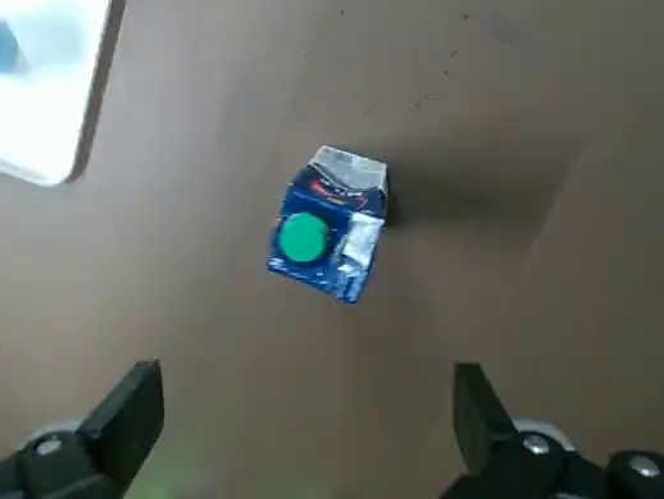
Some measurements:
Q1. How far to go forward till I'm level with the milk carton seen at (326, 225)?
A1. Roughly 7.5 in.

